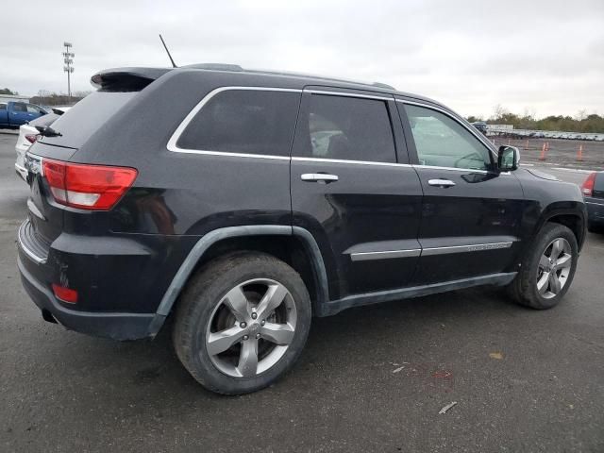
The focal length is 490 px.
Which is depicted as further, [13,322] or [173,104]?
[13,322]

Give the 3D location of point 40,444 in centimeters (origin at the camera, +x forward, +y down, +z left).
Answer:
(234, 104, 126)

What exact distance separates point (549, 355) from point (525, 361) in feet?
0.82

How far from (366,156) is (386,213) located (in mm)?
397

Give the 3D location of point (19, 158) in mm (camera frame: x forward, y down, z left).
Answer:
(7496, -1050, 4337)

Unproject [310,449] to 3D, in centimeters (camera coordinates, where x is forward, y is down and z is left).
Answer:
(240, 110, -4)

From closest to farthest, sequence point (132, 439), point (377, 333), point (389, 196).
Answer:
1. point (132, 439)
2. point (389, 196)
3. point (377, 333)

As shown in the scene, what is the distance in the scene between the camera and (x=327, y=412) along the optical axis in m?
2.70

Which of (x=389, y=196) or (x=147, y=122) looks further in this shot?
(x=389, y=196)

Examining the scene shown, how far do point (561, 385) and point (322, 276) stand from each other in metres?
1.67

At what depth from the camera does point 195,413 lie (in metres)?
2.65

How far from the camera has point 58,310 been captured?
8.23ft

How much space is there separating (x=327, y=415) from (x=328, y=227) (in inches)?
41.7

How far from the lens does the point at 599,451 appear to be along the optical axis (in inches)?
96.7

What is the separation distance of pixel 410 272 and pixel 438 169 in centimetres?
77

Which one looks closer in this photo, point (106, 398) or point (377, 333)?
point (106, 398)

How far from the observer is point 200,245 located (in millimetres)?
2531

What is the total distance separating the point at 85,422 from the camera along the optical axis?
8.27 feet

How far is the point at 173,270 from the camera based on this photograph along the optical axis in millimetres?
2514

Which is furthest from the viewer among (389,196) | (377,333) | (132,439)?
(377,333)

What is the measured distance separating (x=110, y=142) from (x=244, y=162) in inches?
27.2

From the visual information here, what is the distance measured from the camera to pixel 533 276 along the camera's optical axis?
168 inches

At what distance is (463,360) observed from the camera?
338 centimetres
